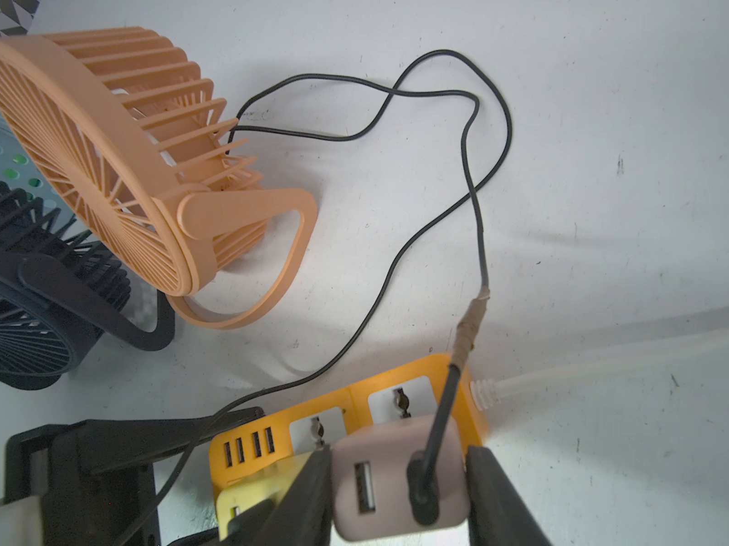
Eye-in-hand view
Operator: Let me know the depth of the surface at 76,115. Use centimetres. A rough figure will do. Digits only.
Robot: 13
Operator: Let me know the depth of the orange power strip near 351,401. Use centimetres. A rough figure will do. Digits only.
Robot: 16
Operator: Let me know the depth of the pink adapter near 394,483. Use centimetres. A rough figure will do. Digits only.
Robot: 7
Operator: Let me know the depth of the surface at 217,298. Use centimetres. A rough figure will do. Digits only.
Robot: 25
